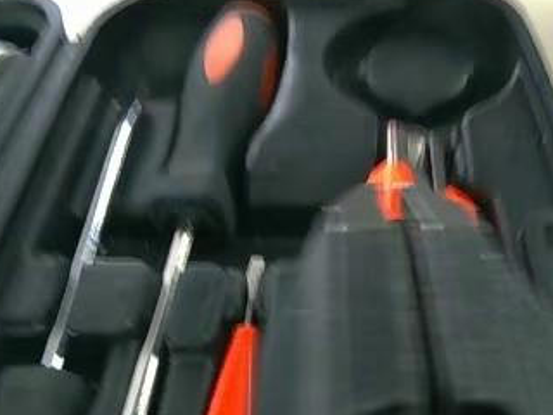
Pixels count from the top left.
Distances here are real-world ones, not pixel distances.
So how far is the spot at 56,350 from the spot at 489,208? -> Approx. 0.105 m.
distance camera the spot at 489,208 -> Approx. 0.164 m.
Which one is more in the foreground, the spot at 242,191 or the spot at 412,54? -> The spot at 242,191.
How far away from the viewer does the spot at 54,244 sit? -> Approx. 0.175 m.
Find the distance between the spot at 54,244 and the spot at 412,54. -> Approx. 0.119 m.
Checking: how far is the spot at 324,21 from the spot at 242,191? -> Approx. 0.072 m.
